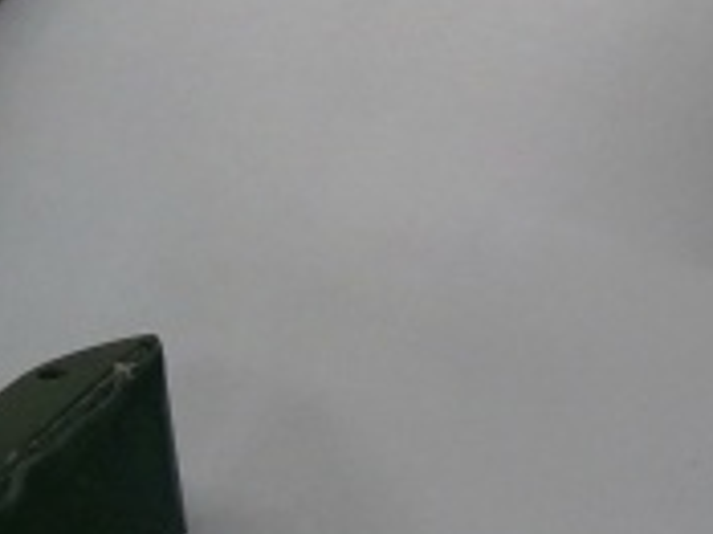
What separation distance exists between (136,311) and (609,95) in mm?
80

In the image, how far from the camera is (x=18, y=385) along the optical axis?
0.08 meters

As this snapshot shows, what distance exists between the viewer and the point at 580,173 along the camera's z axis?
0.434 feet

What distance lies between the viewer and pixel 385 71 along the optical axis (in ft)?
0.51

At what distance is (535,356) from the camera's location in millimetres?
111

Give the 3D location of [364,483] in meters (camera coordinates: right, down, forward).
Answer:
(0.001, 0.025, 0.103)

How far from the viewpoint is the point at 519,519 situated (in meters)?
0.10

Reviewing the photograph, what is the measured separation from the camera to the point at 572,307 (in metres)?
0.12

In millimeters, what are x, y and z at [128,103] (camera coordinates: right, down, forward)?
(-36, -27, 158)

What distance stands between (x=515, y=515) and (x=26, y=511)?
0.05 meters

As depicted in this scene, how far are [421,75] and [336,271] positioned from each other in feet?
0.15

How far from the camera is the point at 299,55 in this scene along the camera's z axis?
0.16m

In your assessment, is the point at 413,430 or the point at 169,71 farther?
the point at 169,71

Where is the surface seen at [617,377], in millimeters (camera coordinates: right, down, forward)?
(33, 14, 107)

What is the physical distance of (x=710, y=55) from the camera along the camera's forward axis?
14.7cm

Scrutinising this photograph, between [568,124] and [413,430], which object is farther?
[568,124]

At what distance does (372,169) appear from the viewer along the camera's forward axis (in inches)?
5.48

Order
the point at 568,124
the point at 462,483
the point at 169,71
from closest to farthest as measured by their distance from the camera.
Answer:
the point at 462,483, the point at 568,124, the point at 169,71

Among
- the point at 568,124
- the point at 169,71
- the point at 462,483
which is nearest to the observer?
the point at 462,483

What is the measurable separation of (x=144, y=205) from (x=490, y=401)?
6.3cm

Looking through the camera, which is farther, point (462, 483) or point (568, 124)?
point (568, 124)

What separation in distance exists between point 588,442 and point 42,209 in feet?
0.29

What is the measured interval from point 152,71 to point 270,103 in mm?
24
